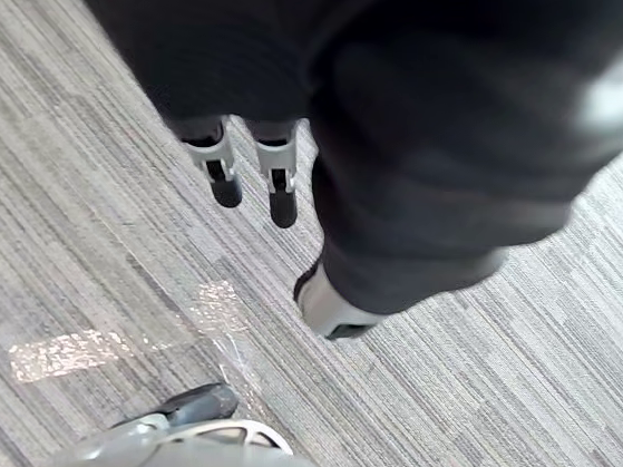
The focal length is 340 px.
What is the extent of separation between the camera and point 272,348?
1.812 feet

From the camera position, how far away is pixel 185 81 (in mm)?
71

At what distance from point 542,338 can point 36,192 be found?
3.200ft

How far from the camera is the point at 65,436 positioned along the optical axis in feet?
1.485

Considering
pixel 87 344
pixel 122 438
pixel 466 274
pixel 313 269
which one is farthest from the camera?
pixel 87 344

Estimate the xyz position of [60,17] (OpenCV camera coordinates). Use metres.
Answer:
(-0.436, -0.375, 0.622)

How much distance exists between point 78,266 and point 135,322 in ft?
0.389

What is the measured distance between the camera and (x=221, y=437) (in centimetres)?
25.6

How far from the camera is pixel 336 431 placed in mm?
541

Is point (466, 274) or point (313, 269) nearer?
point (466, 274)

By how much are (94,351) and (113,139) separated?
339 mm

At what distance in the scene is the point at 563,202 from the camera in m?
0.059

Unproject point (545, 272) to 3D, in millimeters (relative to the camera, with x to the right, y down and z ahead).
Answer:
(536, 90, 750)

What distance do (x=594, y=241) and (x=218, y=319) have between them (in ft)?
2.994

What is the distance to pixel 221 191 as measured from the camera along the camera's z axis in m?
0.238

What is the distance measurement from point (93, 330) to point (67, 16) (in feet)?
1.797

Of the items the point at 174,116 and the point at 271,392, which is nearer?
the point at 174,116

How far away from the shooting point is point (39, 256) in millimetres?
509

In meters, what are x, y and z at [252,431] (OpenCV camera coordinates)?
(-0.058, 0.195, 0.321)

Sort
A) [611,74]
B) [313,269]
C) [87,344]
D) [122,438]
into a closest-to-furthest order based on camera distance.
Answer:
[611,74]
[313,269]
[122,438]
[87,344]

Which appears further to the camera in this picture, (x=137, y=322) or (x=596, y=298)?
(x=596, y=298)

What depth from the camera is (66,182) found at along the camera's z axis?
21.49 inches

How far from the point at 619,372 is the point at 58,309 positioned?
112.0 centimetres
